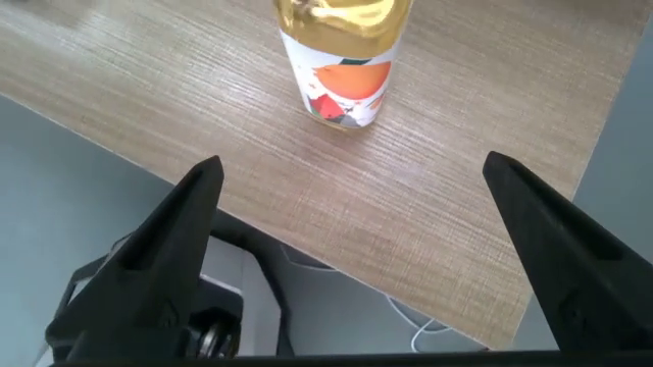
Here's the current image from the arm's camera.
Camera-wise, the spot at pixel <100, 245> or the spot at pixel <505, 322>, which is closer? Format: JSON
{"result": "spot at pixel <505, 322>"}

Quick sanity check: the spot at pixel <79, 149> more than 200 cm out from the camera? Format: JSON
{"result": false}

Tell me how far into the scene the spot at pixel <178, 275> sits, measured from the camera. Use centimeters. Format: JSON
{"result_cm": 8.6}

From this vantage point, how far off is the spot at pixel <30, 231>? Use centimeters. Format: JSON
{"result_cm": 102.2}

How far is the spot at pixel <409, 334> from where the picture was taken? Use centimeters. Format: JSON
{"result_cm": 98.9}

